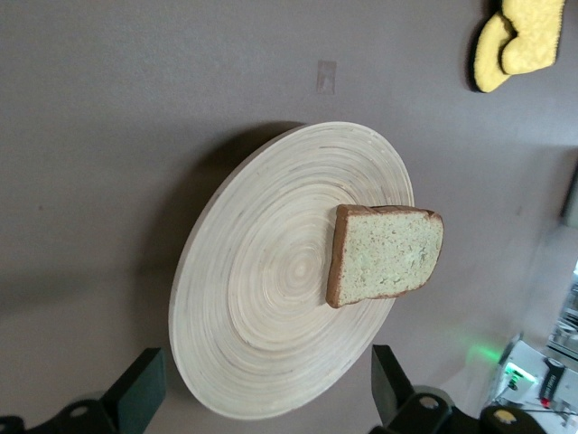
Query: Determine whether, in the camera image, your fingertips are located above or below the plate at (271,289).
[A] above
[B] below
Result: [B]
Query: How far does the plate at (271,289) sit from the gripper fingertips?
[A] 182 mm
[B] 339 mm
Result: [A]
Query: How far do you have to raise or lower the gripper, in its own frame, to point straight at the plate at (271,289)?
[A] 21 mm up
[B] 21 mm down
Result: [B]
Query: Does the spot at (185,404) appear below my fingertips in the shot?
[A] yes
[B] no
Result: [A]
